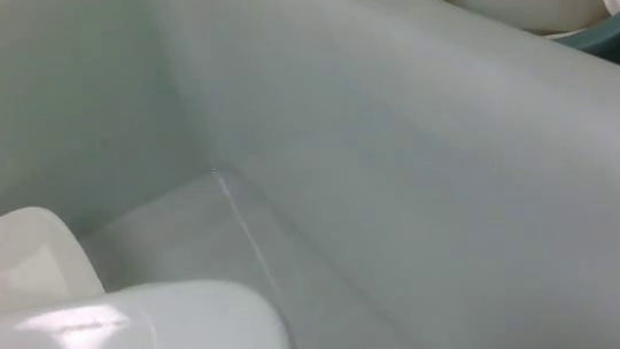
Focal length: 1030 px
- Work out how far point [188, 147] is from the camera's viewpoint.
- 59.7 cm.
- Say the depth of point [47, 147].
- 56.7 cm.
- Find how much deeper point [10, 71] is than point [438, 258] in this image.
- 19.9 cm.
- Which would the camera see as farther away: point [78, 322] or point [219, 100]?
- Point [219, 100].
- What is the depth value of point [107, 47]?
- 56.1 cm.
